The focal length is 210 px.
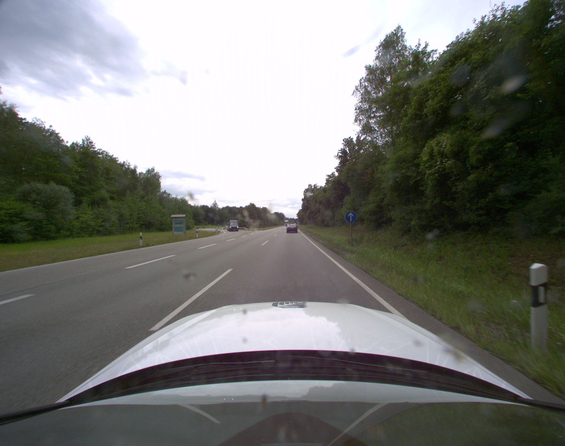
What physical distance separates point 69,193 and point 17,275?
25.5 meters

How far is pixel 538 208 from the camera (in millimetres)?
6029

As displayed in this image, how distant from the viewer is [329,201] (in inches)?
1431

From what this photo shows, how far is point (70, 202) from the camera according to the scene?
25.4 meters

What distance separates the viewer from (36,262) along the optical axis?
9295 mm

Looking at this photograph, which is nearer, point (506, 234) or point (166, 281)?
point (166, 281)

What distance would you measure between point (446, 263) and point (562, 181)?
344cm

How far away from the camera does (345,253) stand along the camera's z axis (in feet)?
32.3

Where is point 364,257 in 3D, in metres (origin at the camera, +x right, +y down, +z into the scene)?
(3.29, 1.49, 8.90)

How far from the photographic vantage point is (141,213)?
4525 cm

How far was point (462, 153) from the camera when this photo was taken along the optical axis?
25.4 feet

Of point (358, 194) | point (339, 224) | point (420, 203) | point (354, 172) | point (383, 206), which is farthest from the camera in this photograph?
point (339, 224)

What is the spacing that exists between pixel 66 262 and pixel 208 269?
7.01 meters

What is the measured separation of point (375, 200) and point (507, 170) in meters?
9.53

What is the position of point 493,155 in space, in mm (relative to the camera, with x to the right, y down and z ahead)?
(7237, -2300, 7405)

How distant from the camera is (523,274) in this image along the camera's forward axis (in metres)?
5.37

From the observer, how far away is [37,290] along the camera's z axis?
498 cm

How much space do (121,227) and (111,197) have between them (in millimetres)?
9635

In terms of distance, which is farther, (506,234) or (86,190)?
(86,190)

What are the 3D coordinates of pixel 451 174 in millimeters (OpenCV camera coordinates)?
(6417, -1818, 8212)

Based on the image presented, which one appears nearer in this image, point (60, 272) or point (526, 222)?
point (526, 222)

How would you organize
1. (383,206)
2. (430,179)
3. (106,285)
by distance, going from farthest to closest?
(383,206), (430,179), (106,285)

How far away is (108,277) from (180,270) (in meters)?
1.90
